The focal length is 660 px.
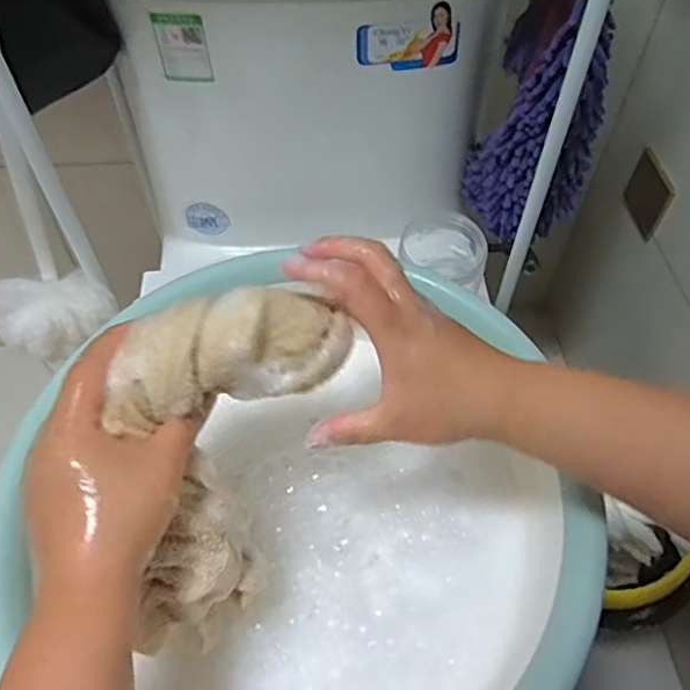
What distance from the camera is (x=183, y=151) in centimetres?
70.9

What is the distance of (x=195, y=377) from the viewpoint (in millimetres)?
363

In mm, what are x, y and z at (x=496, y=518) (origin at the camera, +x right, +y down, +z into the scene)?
(115, 127, 501)

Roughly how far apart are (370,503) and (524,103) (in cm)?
39.3

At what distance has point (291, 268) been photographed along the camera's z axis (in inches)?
13.97

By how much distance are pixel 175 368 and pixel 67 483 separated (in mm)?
72

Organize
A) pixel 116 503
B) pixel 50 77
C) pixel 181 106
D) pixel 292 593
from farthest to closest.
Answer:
pixel 181 106, pixel 50 77, pixel 292 593, pixel 116 503

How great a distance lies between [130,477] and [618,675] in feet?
2.831

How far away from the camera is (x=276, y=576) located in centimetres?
47.4

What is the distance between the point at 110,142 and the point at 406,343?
68.0cm

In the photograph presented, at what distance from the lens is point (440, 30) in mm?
582

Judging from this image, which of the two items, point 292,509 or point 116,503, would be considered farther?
point 292,509

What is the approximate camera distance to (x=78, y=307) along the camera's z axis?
670 mm

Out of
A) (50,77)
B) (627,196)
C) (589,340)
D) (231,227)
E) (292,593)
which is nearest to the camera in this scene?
(292,593)

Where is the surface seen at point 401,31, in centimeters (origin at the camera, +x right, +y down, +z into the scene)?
(5.3, -29.1, 57.9)

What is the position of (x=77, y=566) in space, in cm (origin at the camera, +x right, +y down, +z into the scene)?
(-11.9, 9.7, 32.2)

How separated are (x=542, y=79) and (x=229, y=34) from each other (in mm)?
302

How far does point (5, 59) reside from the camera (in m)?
0.505

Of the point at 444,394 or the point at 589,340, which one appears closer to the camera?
the point at 444,394

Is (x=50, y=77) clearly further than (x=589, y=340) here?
No

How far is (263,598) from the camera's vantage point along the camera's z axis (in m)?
0.468

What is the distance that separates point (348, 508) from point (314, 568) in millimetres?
47

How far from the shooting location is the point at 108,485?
33.9 cm
